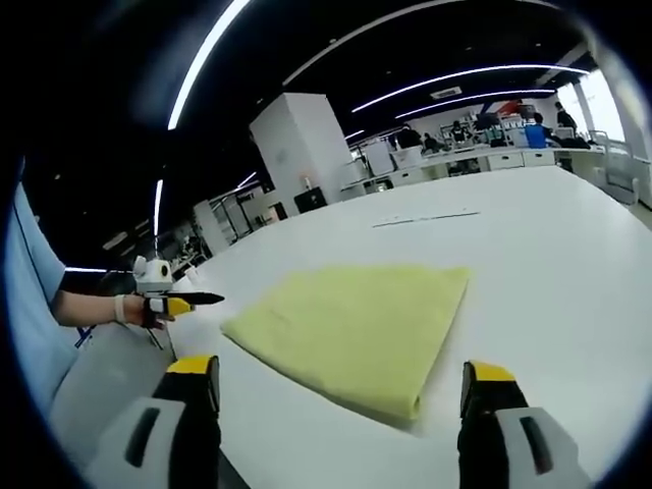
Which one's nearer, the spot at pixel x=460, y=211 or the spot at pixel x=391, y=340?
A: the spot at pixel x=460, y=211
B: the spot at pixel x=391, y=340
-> B
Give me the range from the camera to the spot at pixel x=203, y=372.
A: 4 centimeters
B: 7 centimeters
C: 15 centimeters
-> B
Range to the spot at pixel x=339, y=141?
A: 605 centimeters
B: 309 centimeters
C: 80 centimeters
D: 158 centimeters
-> B
